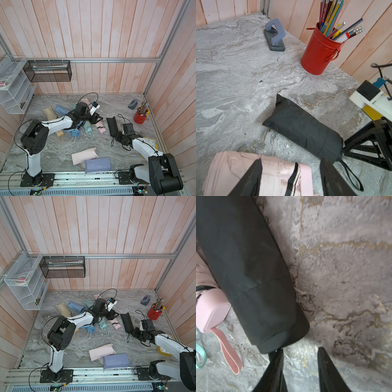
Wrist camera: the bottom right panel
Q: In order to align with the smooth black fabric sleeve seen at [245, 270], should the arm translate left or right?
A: left
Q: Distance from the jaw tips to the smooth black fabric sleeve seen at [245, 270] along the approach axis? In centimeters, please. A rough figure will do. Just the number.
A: 2
